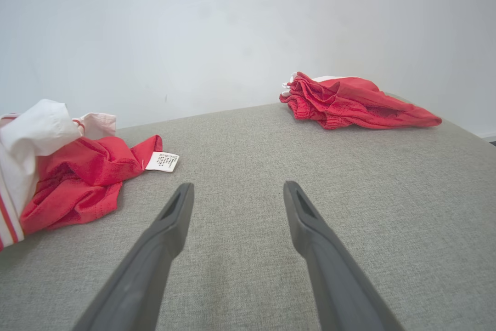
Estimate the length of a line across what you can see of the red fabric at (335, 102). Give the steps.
Real size ≈ 21.0 cm
Opposite edges: (279, 97), (427, 111)
Size in the image = sqrt((427 - 279)^2 + (111 - 97)^2) = 149 px
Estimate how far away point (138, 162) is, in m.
0.26
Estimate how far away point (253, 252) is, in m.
0.17
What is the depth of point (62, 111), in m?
0.19
